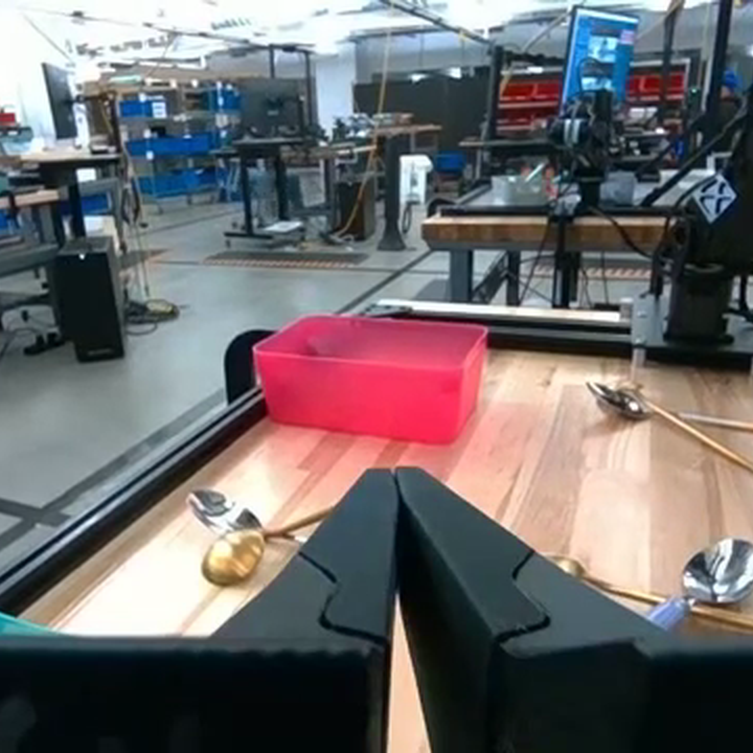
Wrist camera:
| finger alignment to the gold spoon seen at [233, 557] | Left 0.07m / down 0.18m |
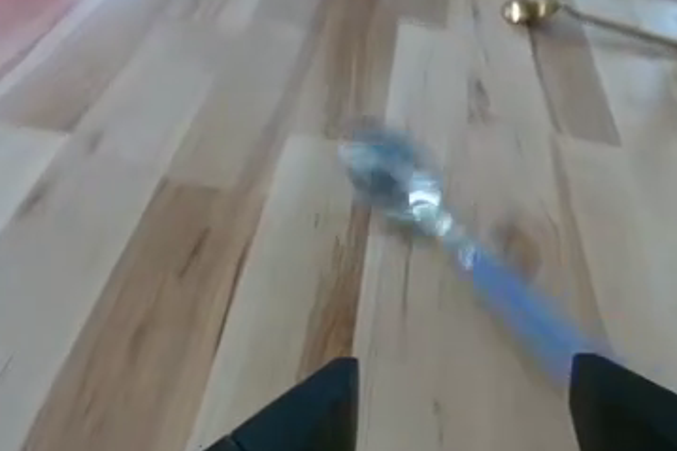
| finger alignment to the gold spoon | Right 0.07m / up 0.09m |
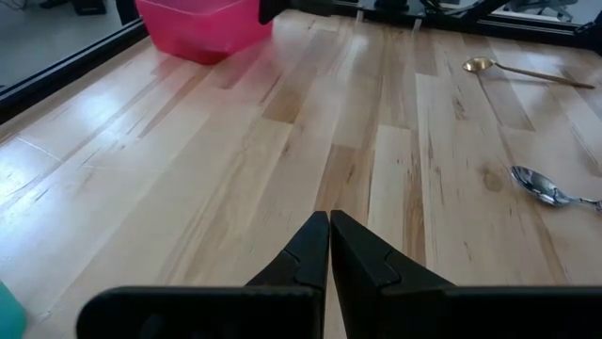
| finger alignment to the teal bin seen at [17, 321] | Left 0.17m / down 0.08m |
